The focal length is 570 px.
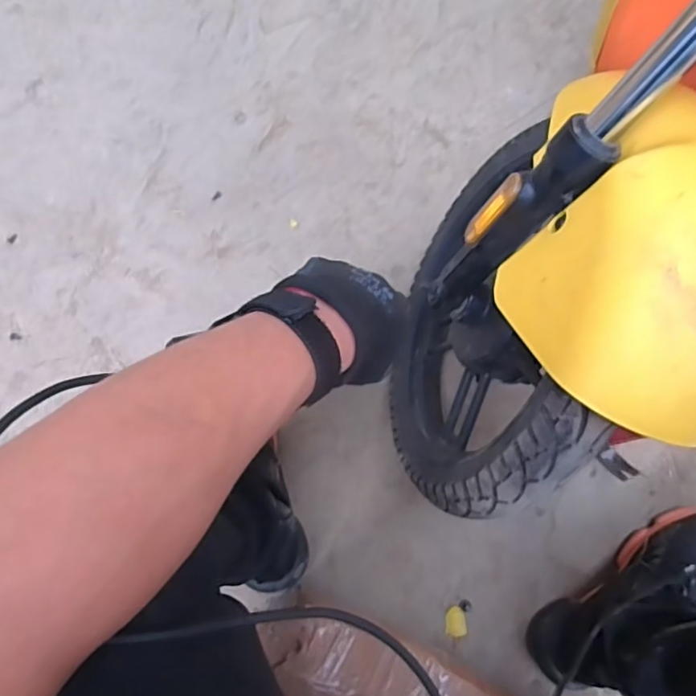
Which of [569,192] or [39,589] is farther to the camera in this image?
[569,192]

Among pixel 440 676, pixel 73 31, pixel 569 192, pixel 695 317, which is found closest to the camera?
pixel 695 317

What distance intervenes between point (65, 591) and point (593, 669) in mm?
561

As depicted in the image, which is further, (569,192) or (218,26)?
(218,26)

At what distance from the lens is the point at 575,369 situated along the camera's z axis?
0.36m

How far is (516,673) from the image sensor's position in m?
0.67

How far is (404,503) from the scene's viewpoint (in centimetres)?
70.9

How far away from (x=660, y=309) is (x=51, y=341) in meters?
0.72

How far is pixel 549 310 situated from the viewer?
38.7 centimetres

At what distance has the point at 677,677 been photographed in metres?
0.48

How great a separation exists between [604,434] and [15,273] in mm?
764

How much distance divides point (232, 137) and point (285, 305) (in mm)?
612

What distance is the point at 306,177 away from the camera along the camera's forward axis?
81.6 cm

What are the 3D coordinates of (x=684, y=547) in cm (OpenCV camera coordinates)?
(37.8, 22.4, 63.9)

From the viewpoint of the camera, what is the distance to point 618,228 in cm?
35.6

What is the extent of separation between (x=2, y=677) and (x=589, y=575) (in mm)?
699

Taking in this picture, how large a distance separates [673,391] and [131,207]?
714 millimetres

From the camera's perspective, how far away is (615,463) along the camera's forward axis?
693 mm

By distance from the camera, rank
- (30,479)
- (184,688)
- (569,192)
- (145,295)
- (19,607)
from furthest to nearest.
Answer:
(145,295) → (569,192) → (184,688) → (30,479) → (19,607)

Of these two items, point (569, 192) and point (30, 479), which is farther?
point (569, 192)

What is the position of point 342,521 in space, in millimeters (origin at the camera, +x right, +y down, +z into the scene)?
(-6, 214, 704)

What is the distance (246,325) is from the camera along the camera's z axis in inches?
10.86

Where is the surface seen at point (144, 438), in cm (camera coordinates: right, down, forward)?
(-7.3, 3.2, 20.4)
